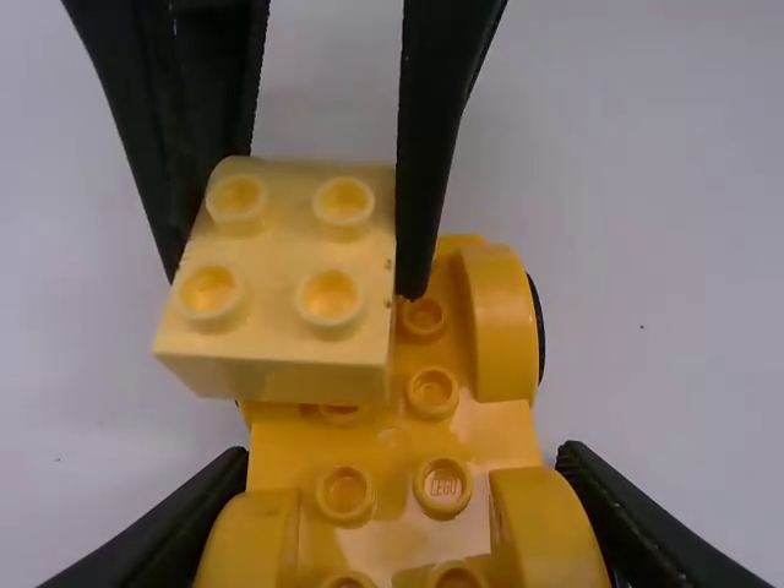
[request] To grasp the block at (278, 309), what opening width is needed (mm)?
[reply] Best guess: 31 mm.
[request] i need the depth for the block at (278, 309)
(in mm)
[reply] Roughly 69 mm.
